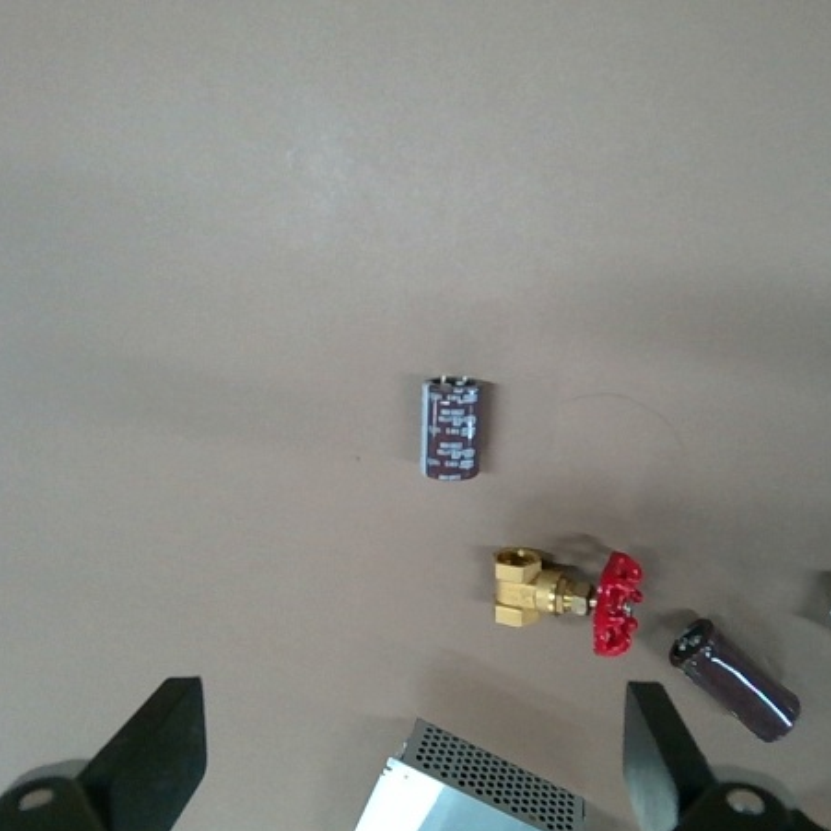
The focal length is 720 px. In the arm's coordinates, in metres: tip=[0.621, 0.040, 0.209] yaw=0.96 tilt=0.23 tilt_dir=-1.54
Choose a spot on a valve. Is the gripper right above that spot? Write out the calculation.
Valve: pixel (533, 588)
Where the gripper would land: (515, 478)
Offset right in the picture ~ 0.012 m
Offset up in the picture ~ -0.050 m
Picture right, in the arm's axes = (cos(yaw), sin(yaw)) = (cos(0.96), sin(0.96)) = (0.574, 0.819)
Picture up, in the arm's axes = (-sin(yaw), cos(yaw)) = (-0.819, 0.574)
Move = offset right * picture right + offset up * picture up = 0.012 * (0.574, 0.819) + (-0.050) * (-0.819, 0.574) = (0.048, -0.019) m
New position = tip + move = (0.621, 0.040) + (0.048, -0.019) = (0.669, 0.021) m
Distance to move = sqrt(0.048**2 + (-0.019)**2) = 0.052 m
Lined up (within 0.02 m)? 0.052 >= 0.02, so no
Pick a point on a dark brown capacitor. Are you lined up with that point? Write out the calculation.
Dark brown capacitor: pixel (704, 653)
Where the gripper would land: (515, 478)
Offset right in the picture ~ 0.095 m
Offset up in the picture ~ -0.078 m
Picture right, in the arm's axes = (cos(yaw), sin(yaw)) = (cos(0.96), sin(0.96)) = (0.574, 0.819)
Picture up, in the arm's axes = (-sin(yaw), cos(yaw)) = (-0.819, 0.574)
Move = offset right * picture right + offset up * picture up = 0.095 * (0.574, 0.819) + (-0.078) * (-0.819, 0.574) = (0.118, 0.033) m
New position = tip + move = (0.621, 0.040) + (0.118, 0.033) = (0.739, 0.073) m
Distance to move = sqrt(0.118**2 + 0.033**2) = 0.123 m
Lined up (within 0.02 m)? 0.123 >= 0.02, so no
